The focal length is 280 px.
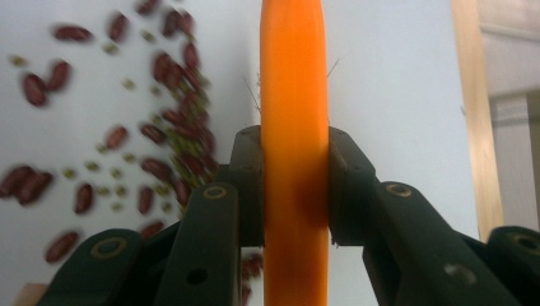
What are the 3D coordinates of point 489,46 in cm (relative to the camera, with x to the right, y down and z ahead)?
(135.4, -65.3, 169.0)

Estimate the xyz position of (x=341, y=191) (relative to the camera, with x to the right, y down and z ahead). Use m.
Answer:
(0.019, 0.010, 0.071)

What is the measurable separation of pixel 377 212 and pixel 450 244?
0.057ft

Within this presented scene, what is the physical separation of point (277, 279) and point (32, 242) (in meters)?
0.119

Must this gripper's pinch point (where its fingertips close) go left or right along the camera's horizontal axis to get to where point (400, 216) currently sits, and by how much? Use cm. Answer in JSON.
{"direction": "right", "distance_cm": 2.0}

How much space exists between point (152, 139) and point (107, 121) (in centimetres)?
2.3

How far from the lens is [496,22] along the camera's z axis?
68.45 inches

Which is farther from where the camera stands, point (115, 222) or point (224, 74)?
point (224, 74)

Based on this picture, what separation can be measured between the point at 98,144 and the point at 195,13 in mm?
94

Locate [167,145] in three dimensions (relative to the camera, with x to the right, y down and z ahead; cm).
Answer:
(-5.7, -0.4, 15.5)

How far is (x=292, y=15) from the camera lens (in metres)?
0.073

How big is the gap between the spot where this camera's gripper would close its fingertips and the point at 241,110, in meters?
0.077

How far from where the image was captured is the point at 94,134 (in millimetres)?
139

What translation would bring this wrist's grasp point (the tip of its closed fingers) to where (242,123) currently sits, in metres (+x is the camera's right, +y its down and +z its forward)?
(-0.026, -0.025, 0.064)

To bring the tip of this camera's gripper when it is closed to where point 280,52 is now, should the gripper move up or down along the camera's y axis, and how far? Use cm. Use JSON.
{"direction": "up", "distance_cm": 3.3}

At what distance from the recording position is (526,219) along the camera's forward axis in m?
1.178

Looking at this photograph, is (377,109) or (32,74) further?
(377,109)

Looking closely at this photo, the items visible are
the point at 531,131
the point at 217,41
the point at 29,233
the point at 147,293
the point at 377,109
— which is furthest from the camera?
the point at 531,131

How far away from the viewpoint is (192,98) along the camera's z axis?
0.533 ft

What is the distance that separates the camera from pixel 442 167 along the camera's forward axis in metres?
0.276

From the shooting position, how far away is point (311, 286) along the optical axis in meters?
0.082

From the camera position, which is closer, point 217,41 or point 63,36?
point 63,36

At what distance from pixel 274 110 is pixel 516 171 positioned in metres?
1.569

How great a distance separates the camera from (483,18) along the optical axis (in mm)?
1665

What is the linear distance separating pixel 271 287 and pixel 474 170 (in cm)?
35.0

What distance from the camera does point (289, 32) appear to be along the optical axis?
73mm

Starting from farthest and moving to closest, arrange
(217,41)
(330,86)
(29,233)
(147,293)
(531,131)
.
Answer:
(531,131) > (330,86) > (217,41) > (29,233) > (147,293)
